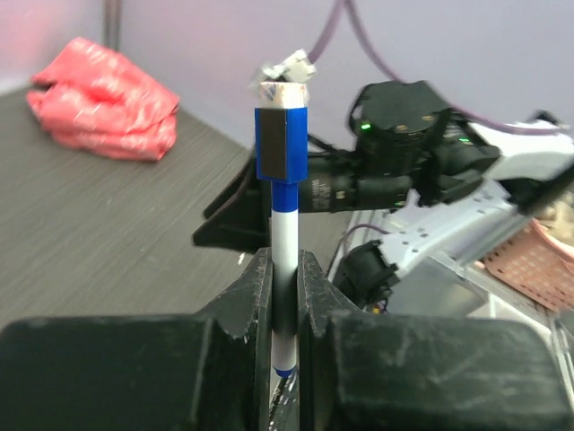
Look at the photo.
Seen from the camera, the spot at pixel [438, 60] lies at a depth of 0.635m.
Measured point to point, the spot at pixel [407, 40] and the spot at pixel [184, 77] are 0.516m apart.
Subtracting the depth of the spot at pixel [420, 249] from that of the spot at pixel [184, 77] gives 0.322m.
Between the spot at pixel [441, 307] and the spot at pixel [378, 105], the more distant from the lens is the spot at pixel [441, 307].
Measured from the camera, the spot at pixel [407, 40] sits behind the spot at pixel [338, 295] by 0.541m.
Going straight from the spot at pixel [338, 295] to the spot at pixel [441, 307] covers 0.745m.
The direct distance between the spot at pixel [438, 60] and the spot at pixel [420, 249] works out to 0.358m.
